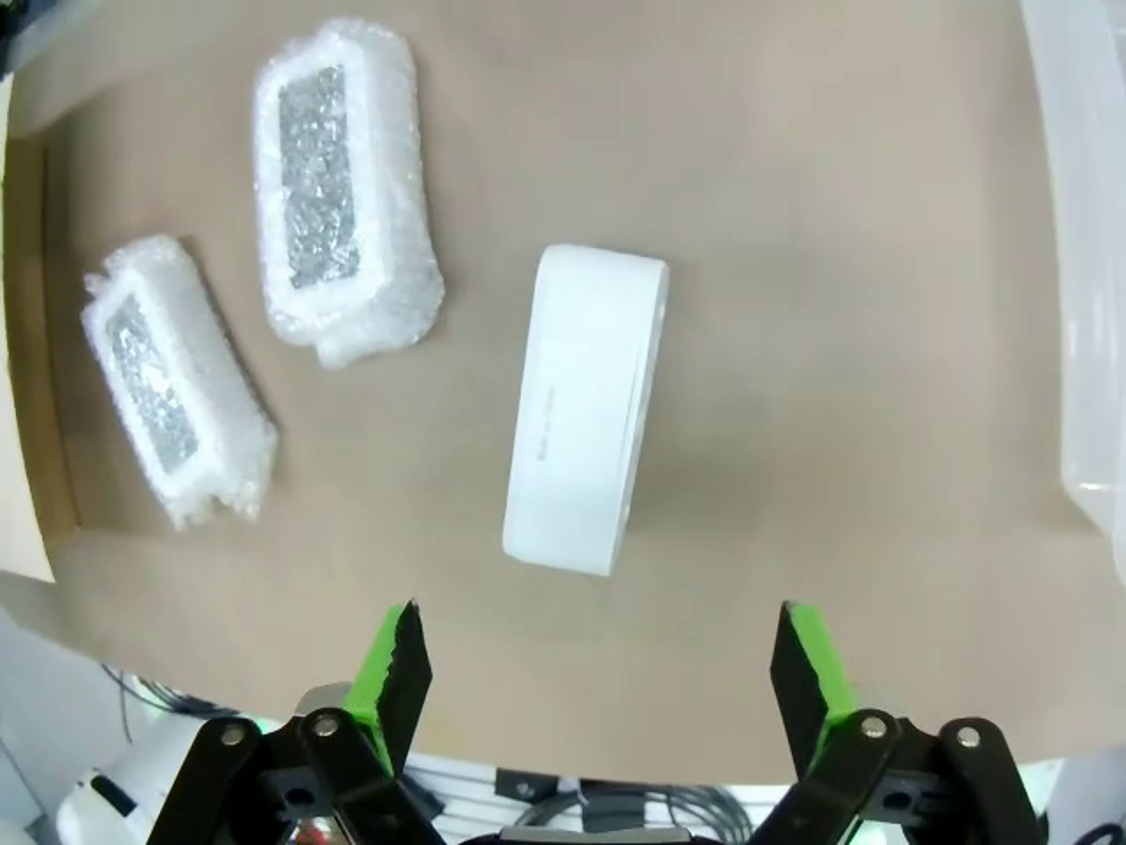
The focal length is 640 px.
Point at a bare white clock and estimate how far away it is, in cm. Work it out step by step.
Position in the image: (584, 405)
Edges: (555, 567), (607, 251)
Span in pixels = √((607 - 555)² + (567 - 251)²) = 320 px
Physical span ≈ 12.9 cm
Depth = focal length × physical span / span in pixels = 640 × 12.9 / 320 = 25.8 cm
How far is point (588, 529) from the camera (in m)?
0.255
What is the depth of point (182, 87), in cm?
32.1
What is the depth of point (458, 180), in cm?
30.3
